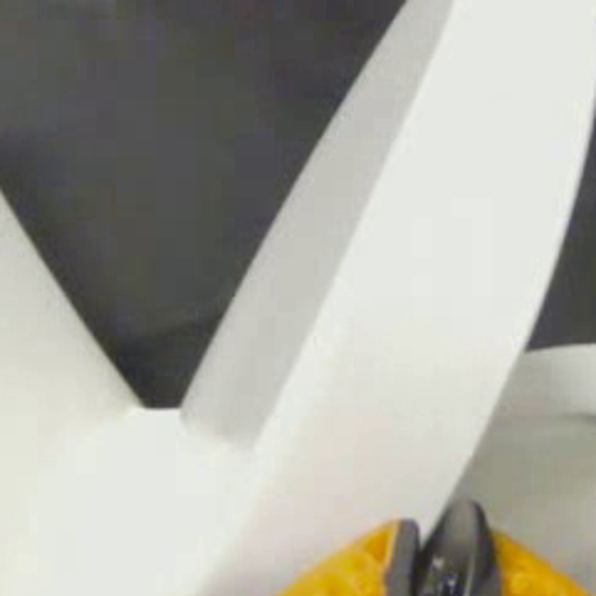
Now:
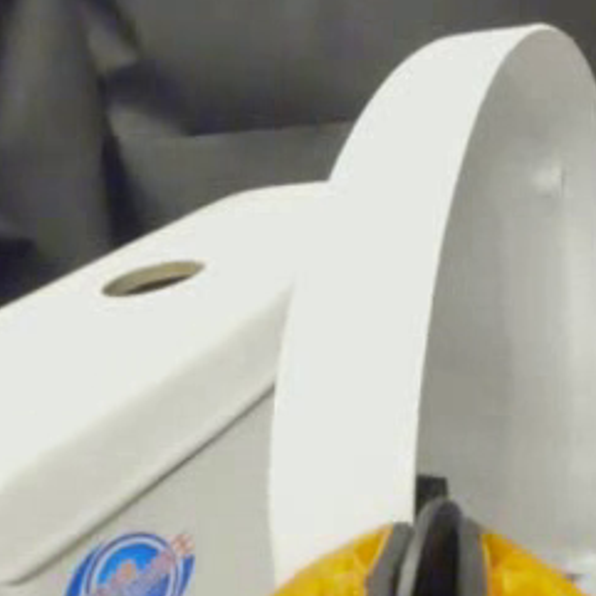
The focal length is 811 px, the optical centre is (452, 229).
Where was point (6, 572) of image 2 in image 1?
out of view
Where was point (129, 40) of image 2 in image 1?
out of view
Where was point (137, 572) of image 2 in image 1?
out of view
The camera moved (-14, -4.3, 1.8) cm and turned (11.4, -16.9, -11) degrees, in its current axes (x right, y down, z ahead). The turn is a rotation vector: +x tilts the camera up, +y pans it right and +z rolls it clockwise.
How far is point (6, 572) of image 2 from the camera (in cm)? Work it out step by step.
Same point in image 1: out of view, so can't triangulate
Estimated depth ≈ 16.9 cm
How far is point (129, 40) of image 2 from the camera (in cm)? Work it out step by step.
Same point in image 1: out of view, so can't triangulate
Estimated depth ≈ 62.2 cm
